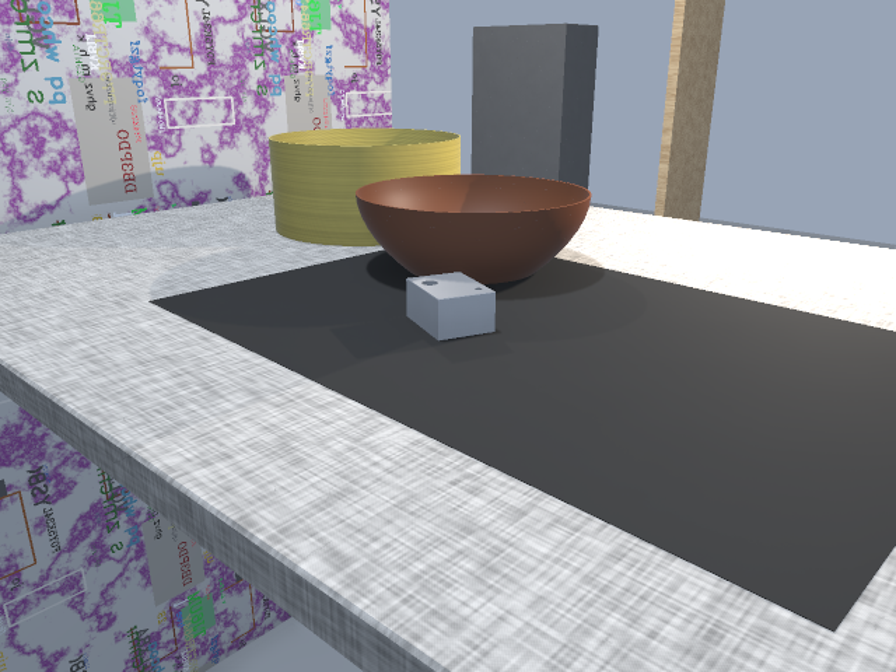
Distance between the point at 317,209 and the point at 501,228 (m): 0.283 m
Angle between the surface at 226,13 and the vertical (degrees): 0 deg
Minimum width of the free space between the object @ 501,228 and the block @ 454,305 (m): 0.037 m
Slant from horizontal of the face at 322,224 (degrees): 90 deg
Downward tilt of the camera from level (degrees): 20 deg
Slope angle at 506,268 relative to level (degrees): 47 deg
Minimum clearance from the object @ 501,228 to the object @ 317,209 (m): 0.007 m
